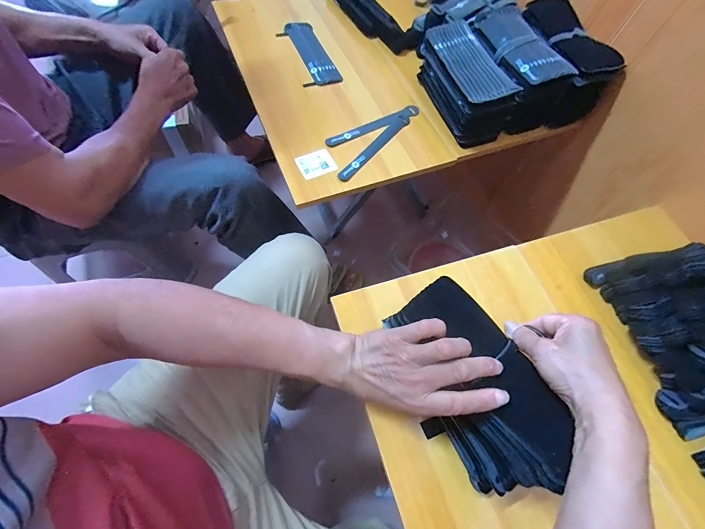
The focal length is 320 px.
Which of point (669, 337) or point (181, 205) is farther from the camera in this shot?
point (181, 205)

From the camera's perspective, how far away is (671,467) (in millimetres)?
390

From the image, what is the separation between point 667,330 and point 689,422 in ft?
0.364

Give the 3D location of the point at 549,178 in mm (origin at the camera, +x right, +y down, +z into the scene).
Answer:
(543, -238, 889)

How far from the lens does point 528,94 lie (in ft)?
1.760

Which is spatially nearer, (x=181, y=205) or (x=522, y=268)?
(x=522, y=268)

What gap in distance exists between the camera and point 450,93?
0.570m

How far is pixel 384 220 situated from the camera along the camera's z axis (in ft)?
3.469

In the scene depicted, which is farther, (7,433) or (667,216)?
(667,216)

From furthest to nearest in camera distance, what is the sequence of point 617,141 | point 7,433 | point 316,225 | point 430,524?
point 316,225 > point 617,141 > point 430,524 > point 7,433

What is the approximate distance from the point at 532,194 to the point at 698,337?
2.053 feet

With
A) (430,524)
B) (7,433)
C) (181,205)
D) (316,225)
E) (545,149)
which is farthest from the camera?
(316,225)

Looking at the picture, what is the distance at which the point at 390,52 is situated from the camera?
70.4 centimetres

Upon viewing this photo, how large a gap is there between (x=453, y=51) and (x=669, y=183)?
1.417 ft

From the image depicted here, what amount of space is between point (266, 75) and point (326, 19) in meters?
0.233

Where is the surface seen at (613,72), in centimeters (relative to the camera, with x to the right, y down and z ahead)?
(45.1, -33.2, 55.8)

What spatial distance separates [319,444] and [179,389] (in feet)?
1.632

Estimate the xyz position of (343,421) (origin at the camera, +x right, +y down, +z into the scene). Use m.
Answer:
(-0.023, 0.398, 0.817)

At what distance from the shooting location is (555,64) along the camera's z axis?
53.7 cm

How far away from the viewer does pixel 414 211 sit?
1.046m

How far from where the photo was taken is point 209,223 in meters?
0.542

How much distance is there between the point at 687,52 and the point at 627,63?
7.4 centimetres

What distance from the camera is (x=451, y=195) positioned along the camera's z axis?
3.305 ft
